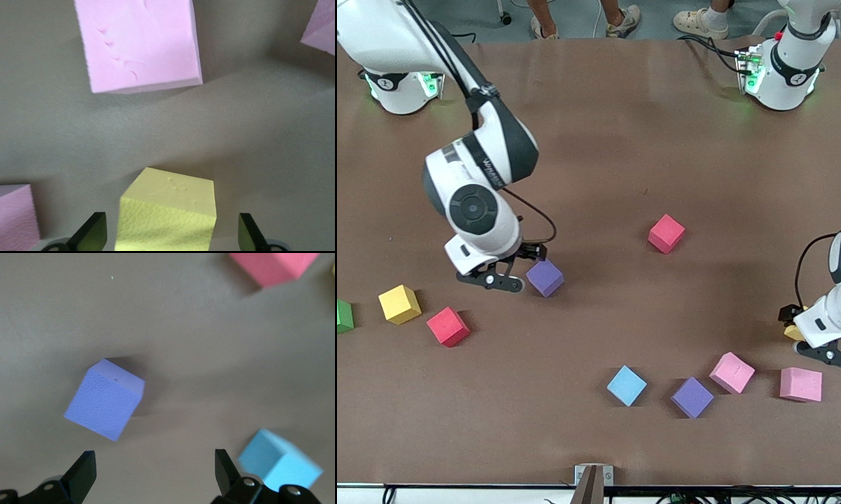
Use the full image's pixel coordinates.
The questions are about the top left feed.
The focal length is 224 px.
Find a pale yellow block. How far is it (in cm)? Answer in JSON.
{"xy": [167, 225], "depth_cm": 13.5}
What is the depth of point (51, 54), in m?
0.184
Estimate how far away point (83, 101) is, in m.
0.189
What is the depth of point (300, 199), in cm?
18.9
